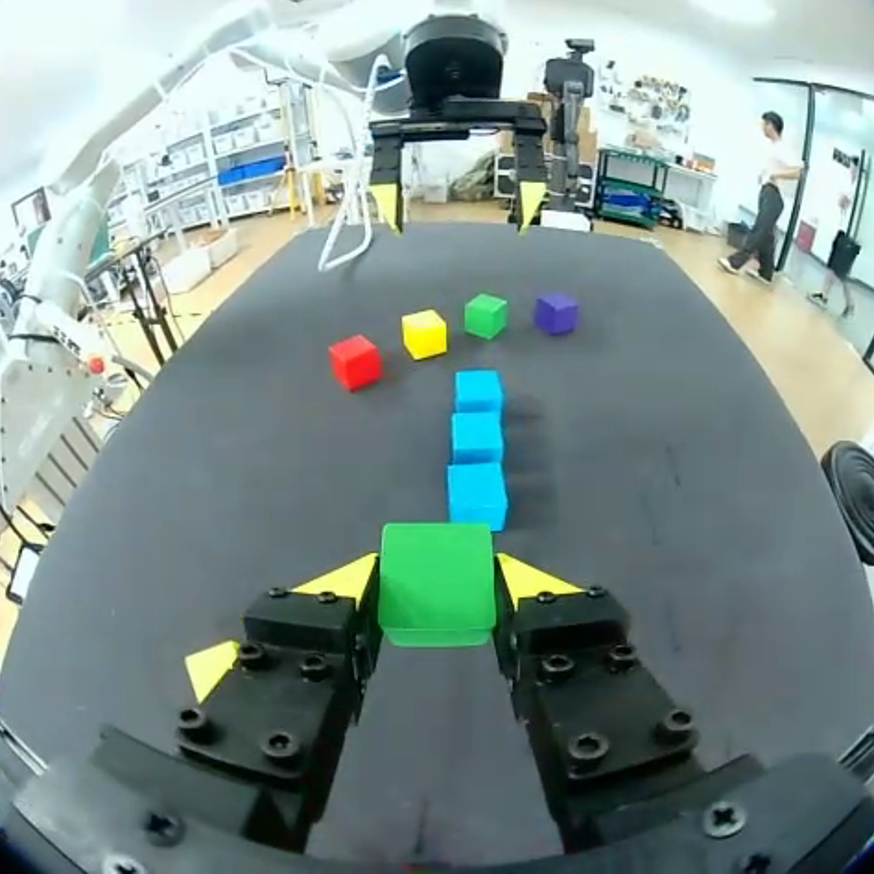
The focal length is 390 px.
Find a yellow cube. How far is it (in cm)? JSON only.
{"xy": [425, 329], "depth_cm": 32.7}
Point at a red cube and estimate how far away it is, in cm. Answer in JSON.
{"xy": [354, 356], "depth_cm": 29.8}
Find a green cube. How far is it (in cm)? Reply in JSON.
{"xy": [436, 602], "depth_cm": 8.9}
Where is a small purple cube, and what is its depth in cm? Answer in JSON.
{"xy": [555, 316], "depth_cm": 35.8}
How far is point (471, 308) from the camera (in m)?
0.36
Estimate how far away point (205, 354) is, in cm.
36.1
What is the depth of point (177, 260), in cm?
230.3
